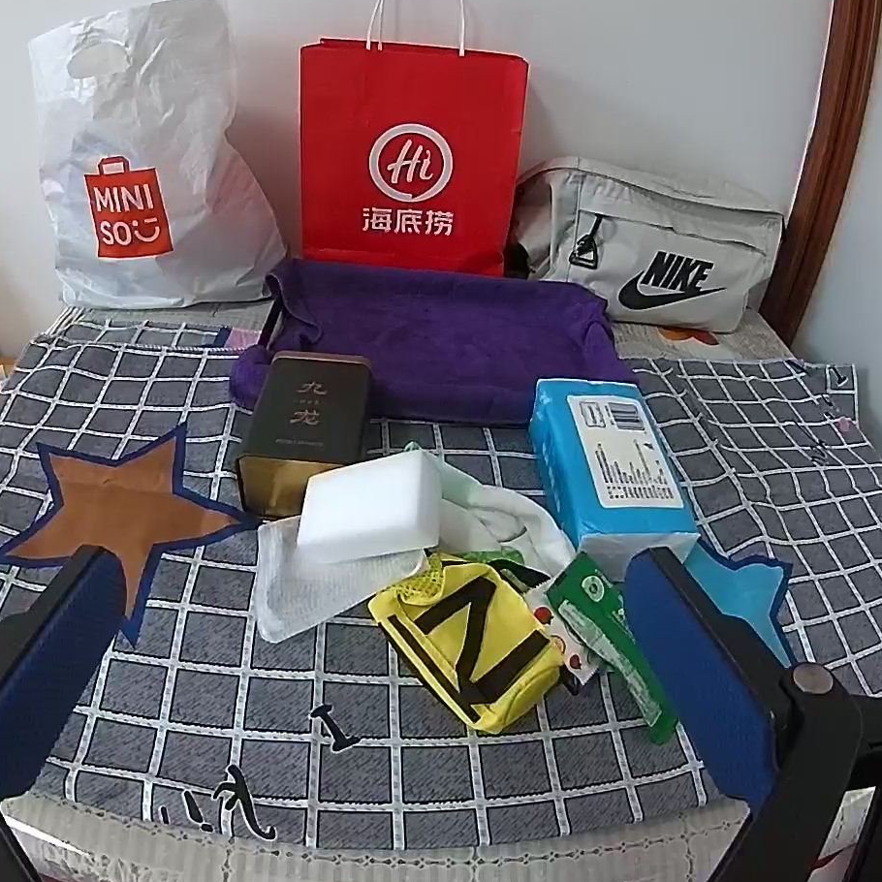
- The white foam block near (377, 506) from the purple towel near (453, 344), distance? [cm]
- 29.8 cm
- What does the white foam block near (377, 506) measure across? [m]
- 0.055 m
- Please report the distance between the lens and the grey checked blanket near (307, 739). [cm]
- 28.0 cm
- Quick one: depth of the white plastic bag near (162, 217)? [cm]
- 52.9 cm
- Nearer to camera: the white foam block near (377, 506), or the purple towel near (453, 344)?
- the white foam block
